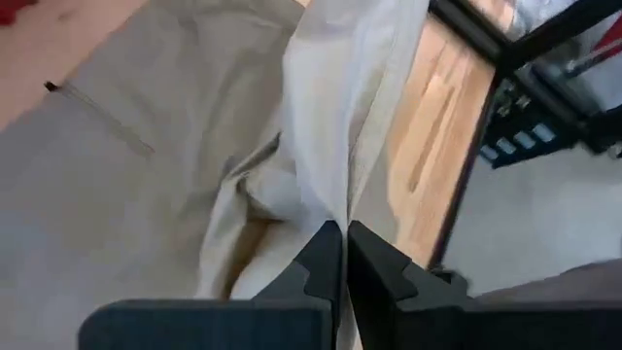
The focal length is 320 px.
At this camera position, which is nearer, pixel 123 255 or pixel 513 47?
pixel 123 255

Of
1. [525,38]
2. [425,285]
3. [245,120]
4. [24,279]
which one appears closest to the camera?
[425,285]

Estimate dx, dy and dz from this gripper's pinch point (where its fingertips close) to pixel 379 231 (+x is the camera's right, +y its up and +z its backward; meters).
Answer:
(0.076, -0.051, -0.303)

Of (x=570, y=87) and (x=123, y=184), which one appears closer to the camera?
(x=123, y=184)

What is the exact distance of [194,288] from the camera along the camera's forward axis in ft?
1.05

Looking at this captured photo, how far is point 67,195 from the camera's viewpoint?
29.7cm

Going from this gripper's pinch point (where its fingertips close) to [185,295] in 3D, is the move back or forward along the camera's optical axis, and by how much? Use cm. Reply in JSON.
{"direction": "forward", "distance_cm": 20.7}

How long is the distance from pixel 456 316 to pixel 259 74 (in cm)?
39.8

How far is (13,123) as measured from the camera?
0.962ft

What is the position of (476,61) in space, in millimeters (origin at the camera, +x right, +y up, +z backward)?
(292, 209, -559)

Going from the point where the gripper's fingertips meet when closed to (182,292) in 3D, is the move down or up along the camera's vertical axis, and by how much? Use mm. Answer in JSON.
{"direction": "down", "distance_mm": 96}

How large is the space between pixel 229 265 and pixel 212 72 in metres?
0.23

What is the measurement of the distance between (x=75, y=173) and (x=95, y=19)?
6.78 inches

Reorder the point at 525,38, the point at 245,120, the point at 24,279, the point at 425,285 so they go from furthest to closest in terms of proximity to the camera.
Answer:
1. the point at 525,38
2. the point at 245,120
3. the point at 24,279
4. the point at 425,285

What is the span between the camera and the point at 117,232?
0.31m

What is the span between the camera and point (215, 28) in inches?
15.32

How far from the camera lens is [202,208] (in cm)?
34.0

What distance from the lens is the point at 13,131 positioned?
0.958ft

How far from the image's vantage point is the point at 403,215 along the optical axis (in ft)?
1.42

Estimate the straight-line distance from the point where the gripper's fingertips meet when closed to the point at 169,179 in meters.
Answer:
0.28

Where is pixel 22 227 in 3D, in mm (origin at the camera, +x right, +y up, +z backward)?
(-261, -45, -280)

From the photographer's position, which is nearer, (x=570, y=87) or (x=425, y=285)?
(x=425, y=285)

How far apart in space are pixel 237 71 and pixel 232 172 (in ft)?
0.42

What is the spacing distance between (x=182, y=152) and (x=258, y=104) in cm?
10.7

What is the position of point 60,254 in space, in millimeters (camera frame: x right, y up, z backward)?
(-233, -70, -286)

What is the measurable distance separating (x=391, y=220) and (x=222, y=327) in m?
0.41

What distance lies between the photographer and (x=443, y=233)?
44.9cm
